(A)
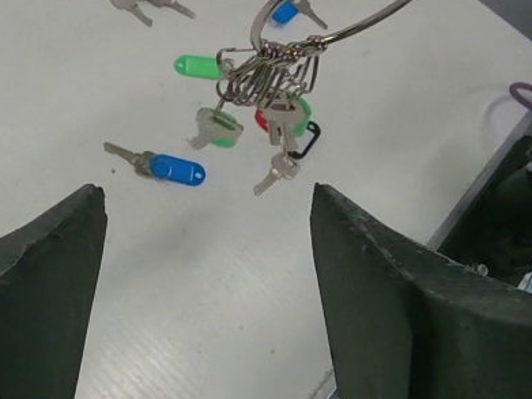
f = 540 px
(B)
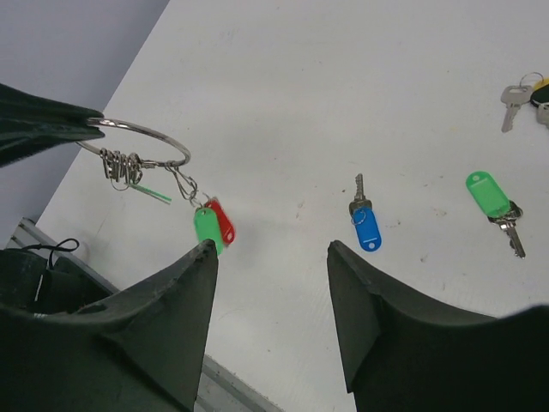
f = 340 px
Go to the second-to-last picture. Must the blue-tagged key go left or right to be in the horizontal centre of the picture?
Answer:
right
